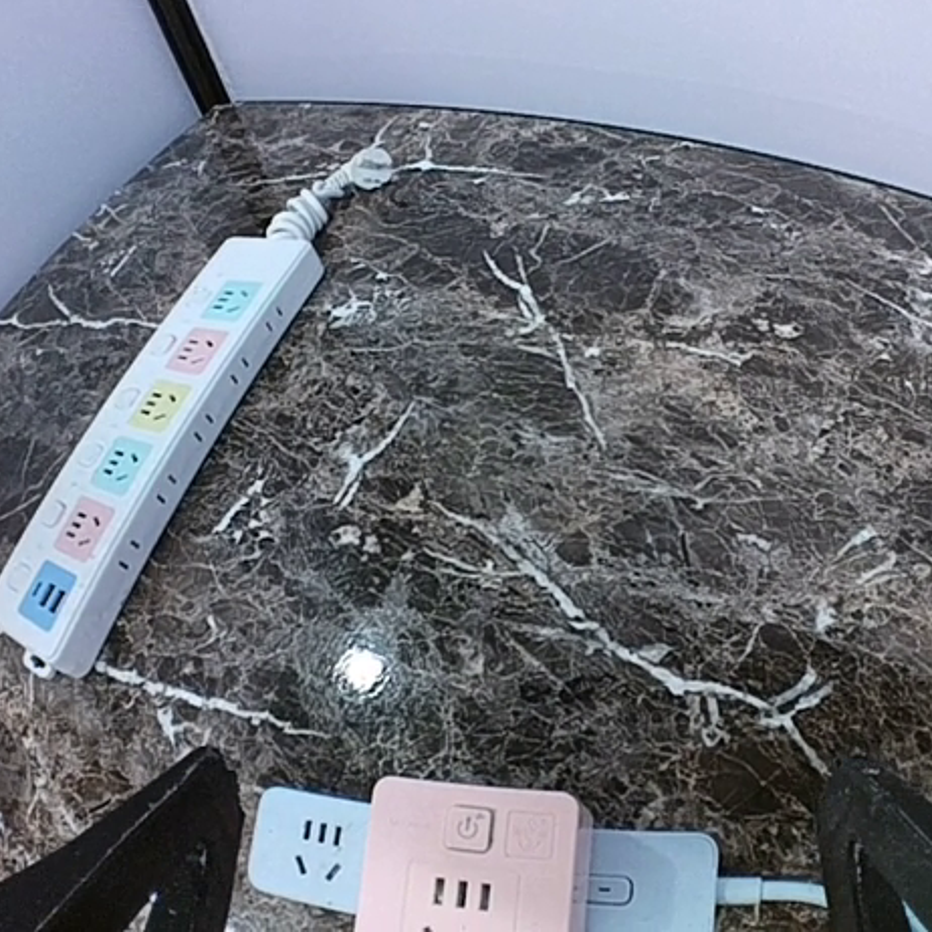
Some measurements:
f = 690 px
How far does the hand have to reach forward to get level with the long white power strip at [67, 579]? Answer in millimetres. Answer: 179
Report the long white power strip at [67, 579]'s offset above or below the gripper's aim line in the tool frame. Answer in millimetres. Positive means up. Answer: -104
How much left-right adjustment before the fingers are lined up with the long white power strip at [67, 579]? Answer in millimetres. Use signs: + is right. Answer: -242
